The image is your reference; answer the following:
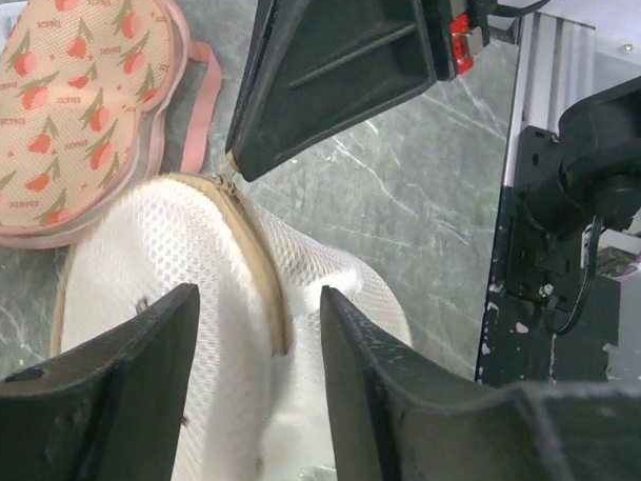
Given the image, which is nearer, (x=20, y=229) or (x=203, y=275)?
(x=203, y=275)

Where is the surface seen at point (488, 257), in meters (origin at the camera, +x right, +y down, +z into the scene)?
(0.161, 0.016, 0.456)

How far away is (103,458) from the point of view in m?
0.066

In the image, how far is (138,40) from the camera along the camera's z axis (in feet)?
1.488

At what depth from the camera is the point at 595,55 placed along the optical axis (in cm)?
59.3

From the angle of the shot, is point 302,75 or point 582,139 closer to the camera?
point 302,75

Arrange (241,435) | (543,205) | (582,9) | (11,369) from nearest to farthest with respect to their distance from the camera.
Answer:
(241,435), (11,369), (543,205), (582,9)

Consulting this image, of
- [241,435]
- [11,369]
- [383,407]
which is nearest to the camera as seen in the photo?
[383,407]

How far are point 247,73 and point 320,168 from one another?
0.298 metres

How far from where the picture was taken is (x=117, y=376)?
0.074 meters

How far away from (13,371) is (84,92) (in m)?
0.268

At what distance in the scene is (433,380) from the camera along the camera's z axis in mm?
77

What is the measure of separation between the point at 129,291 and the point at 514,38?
58.7 cm

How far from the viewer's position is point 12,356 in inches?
13.60

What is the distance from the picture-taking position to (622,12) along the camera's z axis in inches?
23.19

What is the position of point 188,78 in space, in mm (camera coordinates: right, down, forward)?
(-142, -175, 477)

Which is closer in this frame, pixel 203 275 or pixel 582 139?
pixel 203 275

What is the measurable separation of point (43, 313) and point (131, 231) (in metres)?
0.240

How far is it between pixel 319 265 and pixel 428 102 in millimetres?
395

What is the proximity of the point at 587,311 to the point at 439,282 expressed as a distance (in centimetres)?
14.0

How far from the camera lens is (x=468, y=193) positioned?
0.481 m

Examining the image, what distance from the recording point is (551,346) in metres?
0.426

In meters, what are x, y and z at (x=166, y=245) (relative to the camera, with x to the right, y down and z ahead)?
(-0.062, 0.002, 0.179)
